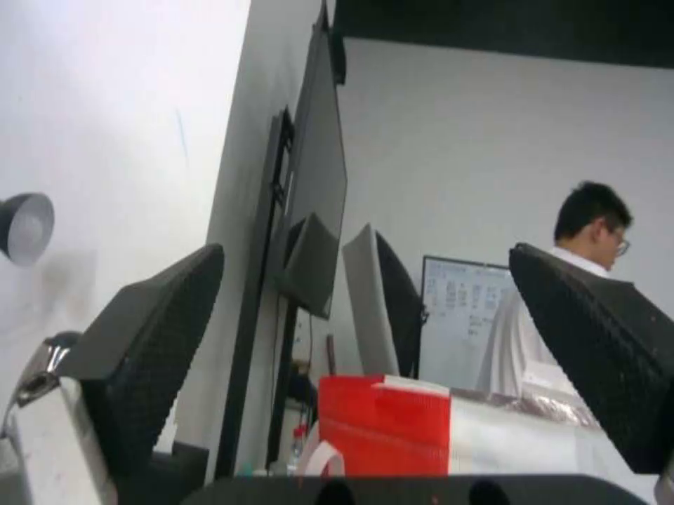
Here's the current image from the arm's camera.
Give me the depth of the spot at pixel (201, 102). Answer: It's 95.8 centimetres away.
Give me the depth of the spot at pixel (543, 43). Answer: It's 292.7 centimetres away.
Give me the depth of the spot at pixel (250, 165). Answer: It's 112.9 centimetres away.
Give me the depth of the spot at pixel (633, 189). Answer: It's 266.3 centimetres away.
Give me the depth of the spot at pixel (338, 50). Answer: It's 137.3 centimetres away.
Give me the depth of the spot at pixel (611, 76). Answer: It's 284.4 centimetres away.
